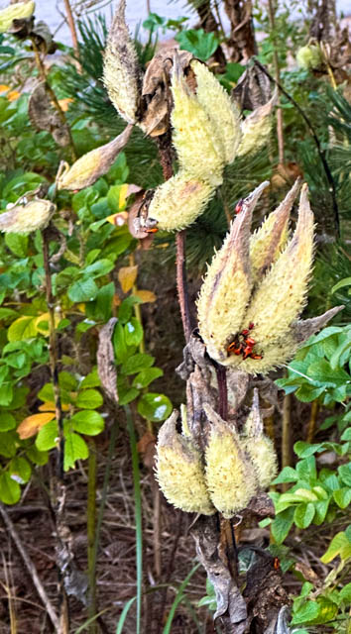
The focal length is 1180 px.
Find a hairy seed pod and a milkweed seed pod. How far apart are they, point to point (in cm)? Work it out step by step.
Hairy seed pod: pixel (227, 284), depth ~ 60.9 cm
Milkweed seed pod: pixel (267, 300), depth ~ 61.8 cm
Difference in the image plane ~ 2.3 cm
Depth difference = 61.8 - 60.9 = 0.9 cm
Straight-line distance = sqrt(difference in the image plane**2 + depth difference**2) = sqrt(2.3**2 + 0.9**2) = 2.5 cm
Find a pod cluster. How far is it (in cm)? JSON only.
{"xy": [214, 465], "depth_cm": 64.1}
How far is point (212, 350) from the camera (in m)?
0.624
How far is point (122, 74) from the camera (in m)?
0.673
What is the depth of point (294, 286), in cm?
61.5
